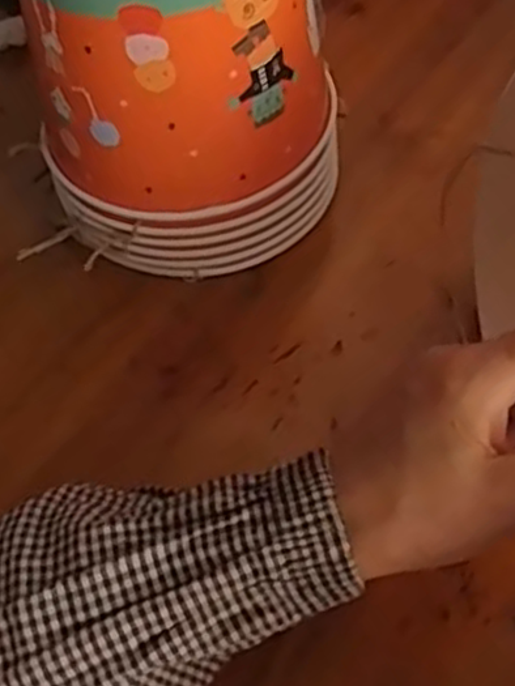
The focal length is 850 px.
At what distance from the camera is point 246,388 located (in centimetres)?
42.4

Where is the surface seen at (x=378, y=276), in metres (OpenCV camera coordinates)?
(0.066, -0.037, 0.461)

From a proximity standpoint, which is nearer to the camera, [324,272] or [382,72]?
[324,272]

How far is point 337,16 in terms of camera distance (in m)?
0.602

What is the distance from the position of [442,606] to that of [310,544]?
92mm

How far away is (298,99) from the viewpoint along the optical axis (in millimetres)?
418

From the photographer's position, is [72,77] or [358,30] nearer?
[72,77]

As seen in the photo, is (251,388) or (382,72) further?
(382,72)

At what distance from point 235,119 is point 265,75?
25 mm

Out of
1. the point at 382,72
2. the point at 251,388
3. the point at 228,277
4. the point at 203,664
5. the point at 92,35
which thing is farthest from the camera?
the point at 382,72

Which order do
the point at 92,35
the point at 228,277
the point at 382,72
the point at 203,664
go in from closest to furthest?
the point at 203,664
the point at 92,35
the point at 228,277
the point at 382,72

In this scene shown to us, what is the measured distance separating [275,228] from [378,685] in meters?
0.231

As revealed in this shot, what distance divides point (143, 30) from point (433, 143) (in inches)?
8.80

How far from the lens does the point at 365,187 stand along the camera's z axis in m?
0.503

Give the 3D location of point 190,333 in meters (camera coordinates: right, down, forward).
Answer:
(-0.035, -0.005, 0.443)

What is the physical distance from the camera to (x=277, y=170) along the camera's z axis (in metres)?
0.432

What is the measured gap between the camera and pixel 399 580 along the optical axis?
14.11 inches

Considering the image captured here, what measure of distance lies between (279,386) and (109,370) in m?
0.087

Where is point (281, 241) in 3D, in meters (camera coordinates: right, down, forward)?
(0.013, -0.056, 0.467)

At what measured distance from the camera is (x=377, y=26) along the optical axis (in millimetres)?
591

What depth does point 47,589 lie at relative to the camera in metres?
0.294

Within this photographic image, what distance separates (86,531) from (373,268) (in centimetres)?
22.8

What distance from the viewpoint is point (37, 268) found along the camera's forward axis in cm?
47.4
